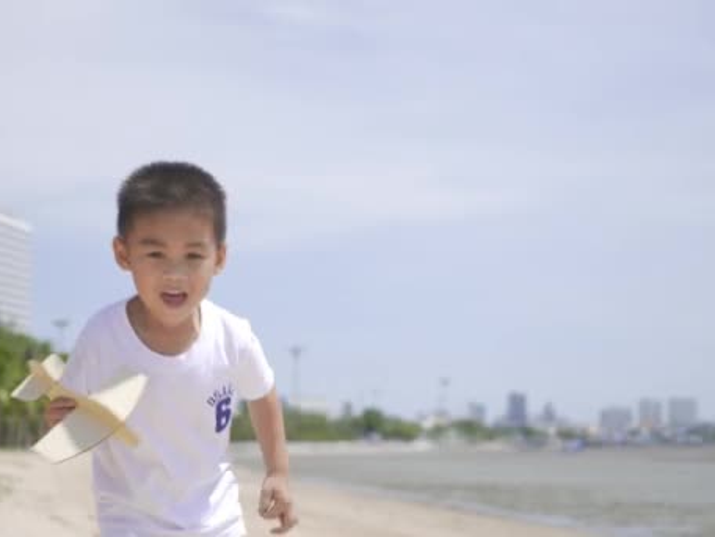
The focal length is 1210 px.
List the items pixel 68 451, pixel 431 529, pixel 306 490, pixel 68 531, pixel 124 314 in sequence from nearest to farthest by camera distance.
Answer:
pixel 68 451
pixel 124 314
pixel 68 531
pixel 431 529
pixel 306 490

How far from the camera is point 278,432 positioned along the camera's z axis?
3.12 metres

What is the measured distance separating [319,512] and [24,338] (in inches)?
1679

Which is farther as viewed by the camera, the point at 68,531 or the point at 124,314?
the point at 68,531

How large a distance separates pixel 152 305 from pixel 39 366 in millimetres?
308

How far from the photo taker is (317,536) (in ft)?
46.8

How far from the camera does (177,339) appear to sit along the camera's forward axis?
2.84 m

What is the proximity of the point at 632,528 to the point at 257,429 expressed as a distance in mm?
15937

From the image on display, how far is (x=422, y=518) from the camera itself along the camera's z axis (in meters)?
19.5

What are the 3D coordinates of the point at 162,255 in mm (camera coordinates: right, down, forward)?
(-435, -30, 2701)

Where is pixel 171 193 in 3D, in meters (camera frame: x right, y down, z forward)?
(-0.41, -0.16, 2.68)

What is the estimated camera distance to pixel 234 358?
2.94 metres

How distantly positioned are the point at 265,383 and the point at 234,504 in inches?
12.0

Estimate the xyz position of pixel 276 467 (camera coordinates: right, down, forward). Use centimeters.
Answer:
(-21, 50, 308)

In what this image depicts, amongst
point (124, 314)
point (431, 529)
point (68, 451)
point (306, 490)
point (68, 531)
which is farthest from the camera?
point (306, 490)

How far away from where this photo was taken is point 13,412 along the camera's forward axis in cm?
5483

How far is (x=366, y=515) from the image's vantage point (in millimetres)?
19798

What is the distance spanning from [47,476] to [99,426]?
2358cm

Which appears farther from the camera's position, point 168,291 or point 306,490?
point 306,490

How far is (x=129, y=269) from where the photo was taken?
9.06 ft

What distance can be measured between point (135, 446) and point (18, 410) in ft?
179

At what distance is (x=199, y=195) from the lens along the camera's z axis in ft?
8.87
